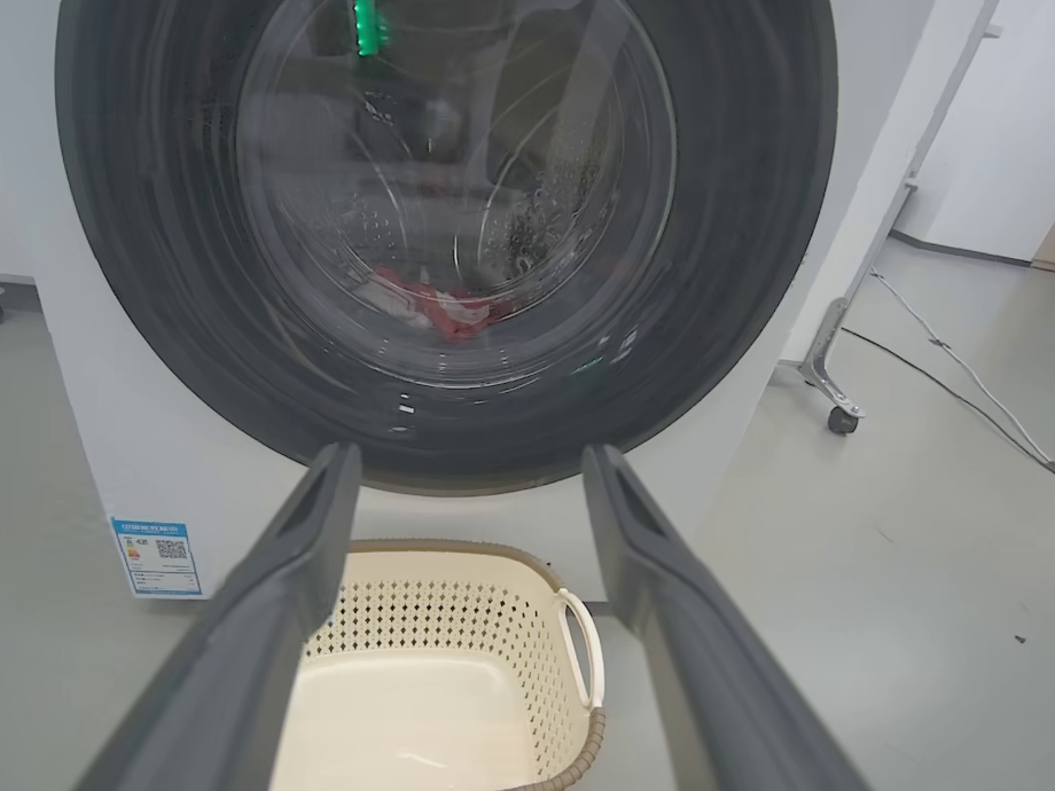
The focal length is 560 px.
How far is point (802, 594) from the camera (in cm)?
69.5
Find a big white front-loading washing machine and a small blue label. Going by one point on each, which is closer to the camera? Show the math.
Big white front-loading washing machine: pixel (422, 190), depth ≈ 41.8 cm
Small blue label: pixel (153, 542), depth ≈ 48.2 cm
Depths: 41.8 < 48.2
Closer to the camera: big white front-loading washing machine
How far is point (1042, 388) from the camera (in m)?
1.45
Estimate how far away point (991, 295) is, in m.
2.18
